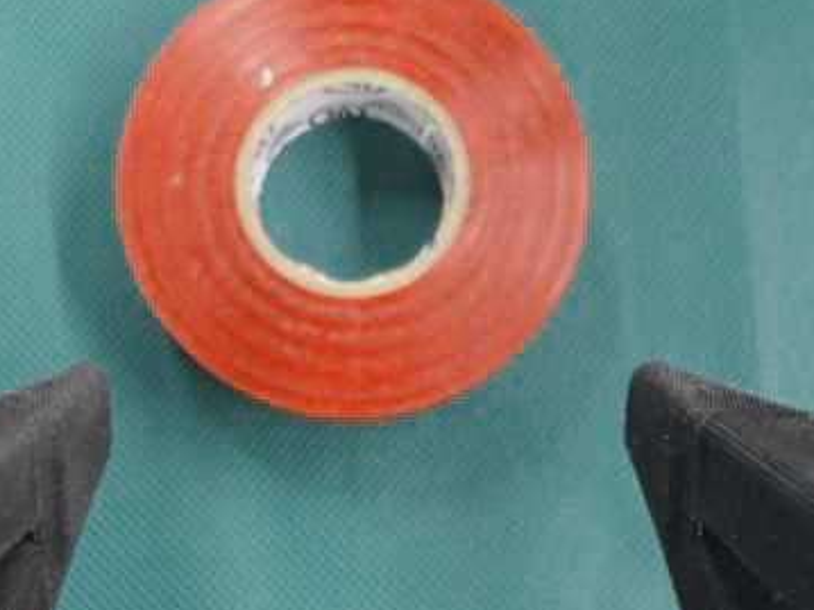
Am I right that the red tape roll @ (x=314, y=41) is wider than 0.2 m? (yes/no) -> no
